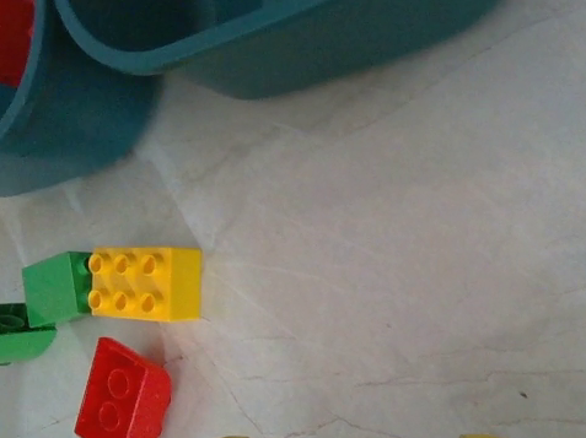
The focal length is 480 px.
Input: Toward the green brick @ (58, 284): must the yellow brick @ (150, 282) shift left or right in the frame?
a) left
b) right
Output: a
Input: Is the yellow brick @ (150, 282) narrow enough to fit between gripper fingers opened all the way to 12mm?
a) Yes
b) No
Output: b
